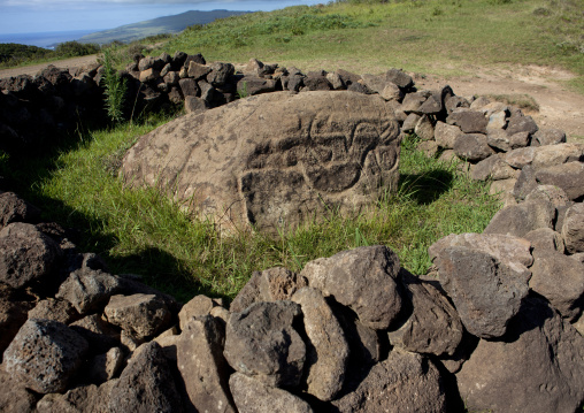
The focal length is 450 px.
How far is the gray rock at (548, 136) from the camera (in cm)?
484.0
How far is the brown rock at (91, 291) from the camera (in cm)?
239.3
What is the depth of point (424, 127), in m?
6.24
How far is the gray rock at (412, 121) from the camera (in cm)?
635.9
